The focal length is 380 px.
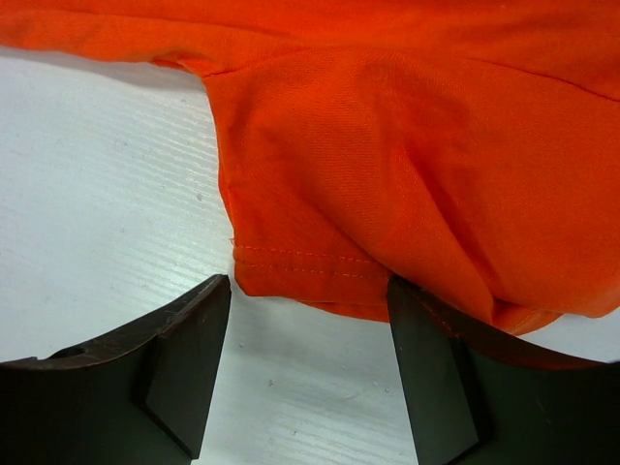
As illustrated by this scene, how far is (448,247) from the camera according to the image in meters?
0.132

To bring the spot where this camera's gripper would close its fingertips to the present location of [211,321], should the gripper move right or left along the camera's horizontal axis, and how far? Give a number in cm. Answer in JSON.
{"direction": "left", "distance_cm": 3.1}

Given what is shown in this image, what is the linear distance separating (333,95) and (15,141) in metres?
0.133

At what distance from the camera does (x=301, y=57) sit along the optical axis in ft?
0.433

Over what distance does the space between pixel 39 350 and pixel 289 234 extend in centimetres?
12.7

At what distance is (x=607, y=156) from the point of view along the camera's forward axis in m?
0.134

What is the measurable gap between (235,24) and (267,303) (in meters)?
0.108

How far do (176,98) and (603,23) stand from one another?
15.6 centimetres

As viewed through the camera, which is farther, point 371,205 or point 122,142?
point 122,142

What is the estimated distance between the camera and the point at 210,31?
0.137 meters

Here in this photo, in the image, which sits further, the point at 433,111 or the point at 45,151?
the point at 45,151

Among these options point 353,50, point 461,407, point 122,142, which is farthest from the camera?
point 122,142

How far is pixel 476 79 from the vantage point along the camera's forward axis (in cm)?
13.2

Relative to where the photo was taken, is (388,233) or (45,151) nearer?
(388,233)

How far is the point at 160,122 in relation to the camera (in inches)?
5.94

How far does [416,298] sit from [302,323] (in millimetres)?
60

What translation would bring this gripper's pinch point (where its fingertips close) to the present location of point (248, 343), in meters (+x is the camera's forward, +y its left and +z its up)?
(0.012, 0.025, -0.027)

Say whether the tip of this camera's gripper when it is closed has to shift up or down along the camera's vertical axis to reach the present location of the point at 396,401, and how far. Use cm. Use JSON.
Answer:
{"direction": "down", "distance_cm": 5.1}

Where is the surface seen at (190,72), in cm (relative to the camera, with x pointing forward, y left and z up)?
(14.5, 4.4, 6.1)

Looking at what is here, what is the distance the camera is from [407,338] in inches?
4.59

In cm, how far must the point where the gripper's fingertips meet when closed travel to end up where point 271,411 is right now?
6.1

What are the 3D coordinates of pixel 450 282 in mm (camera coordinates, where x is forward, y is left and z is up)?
(134, -51, -18)

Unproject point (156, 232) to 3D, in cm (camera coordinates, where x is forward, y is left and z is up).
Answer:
(15.7, 6.2, 0.0)

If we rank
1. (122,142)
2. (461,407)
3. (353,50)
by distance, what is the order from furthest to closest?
(122,142)
(353,50)
(461,407)

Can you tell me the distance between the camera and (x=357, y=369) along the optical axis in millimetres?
159

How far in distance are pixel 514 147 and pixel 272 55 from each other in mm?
91

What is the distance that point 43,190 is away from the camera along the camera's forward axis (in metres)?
0.159
